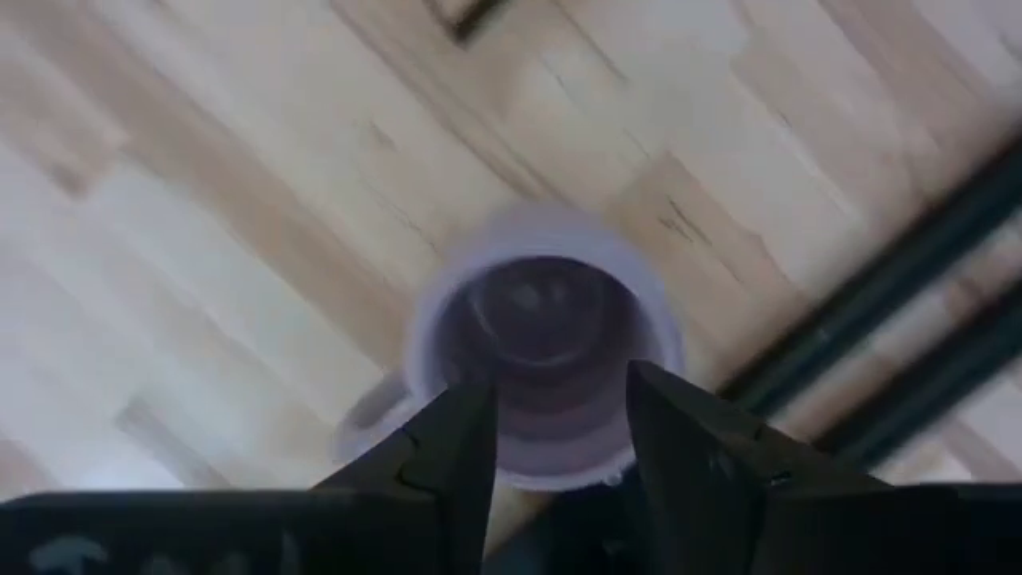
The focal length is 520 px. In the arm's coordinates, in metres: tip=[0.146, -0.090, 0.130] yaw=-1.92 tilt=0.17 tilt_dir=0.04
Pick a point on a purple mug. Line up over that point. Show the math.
Purple mug: at (545, 309)
Where the gripper would land: (554, 275)
Error right in the picture ≈ -0.003 m
Error up in the picture ≈ -0.015 m
Picture right, in the arm's axes = (cos(yaw), sin(yaw)) = (cos(-1.92), sin(-1.92)) = (-0.342, -0.940)
Picture up, in the arm's axes = (-sin(yaw), cos(yaw)) = (0.940, -0.342)
Move = error right × picture right + error up × picture up = -0.003 × (-0.342, -0.940) + (-0.015) × (0.940, -0.342) = (-0.013, 0.008) m
Target = tip + move = (0.146, -0.090) + (-0.013, 0.008) = (0.133, -0.082) m
Distance to move = √((-0.013)² + 0.008²) = 0.015 m
Lined up already (within 0.02 m)? 0.015 < 0.02, so yes
